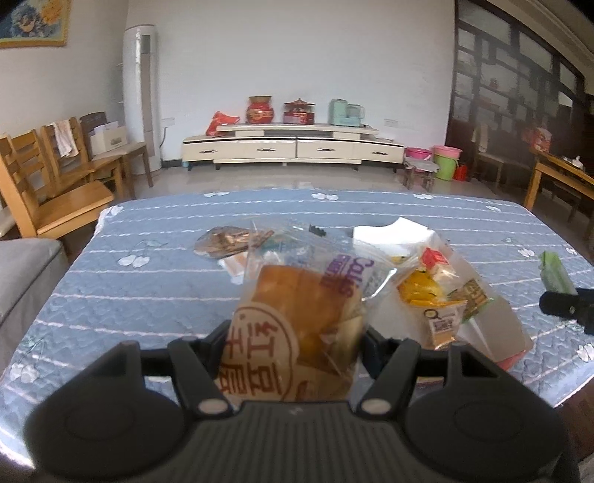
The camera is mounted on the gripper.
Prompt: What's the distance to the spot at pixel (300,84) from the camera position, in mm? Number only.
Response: 2346

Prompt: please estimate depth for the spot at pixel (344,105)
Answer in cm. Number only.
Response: 242.4

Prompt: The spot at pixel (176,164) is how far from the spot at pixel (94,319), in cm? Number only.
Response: 277.2

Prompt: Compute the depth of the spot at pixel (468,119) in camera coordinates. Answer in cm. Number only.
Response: 255.1

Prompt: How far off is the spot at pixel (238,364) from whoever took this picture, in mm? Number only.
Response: 110

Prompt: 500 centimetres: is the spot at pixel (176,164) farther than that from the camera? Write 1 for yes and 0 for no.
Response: 0

